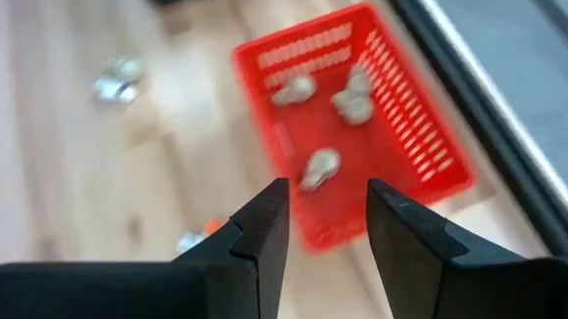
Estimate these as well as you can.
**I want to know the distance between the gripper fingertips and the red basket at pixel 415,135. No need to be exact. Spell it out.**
fifteen centimetres

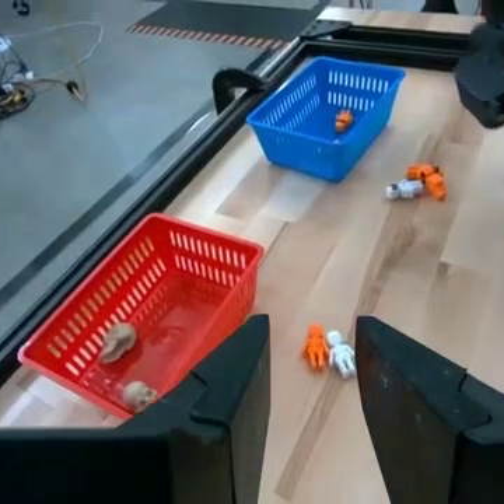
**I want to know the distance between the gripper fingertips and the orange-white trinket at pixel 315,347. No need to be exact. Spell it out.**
twenty-three centimetres

